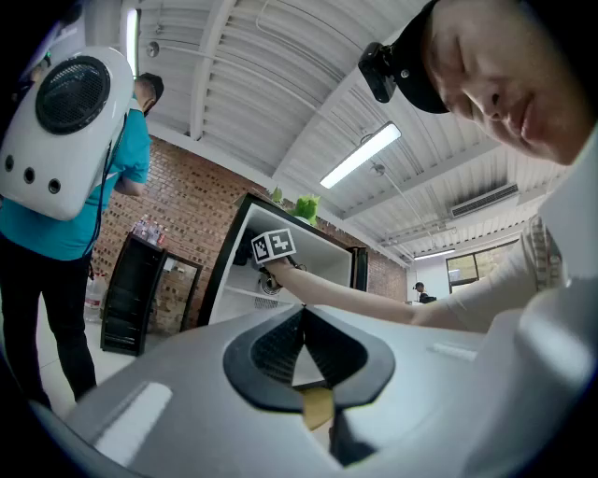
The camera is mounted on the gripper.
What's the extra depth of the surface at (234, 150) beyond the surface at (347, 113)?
The surface at (234, 150) is farther by 0.69 m.
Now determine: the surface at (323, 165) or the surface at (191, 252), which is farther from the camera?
The more distant is the surface at (323, 165).
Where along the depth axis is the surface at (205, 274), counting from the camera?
Around 1.44 m.
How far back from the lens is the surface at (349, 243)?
That's 2.92 m.
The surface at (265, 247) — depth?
Maybe 0.32 m.
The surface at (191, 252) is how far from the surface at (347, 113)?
roughly 2.48 m
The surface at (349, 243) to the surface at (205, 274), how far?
~2.63 m
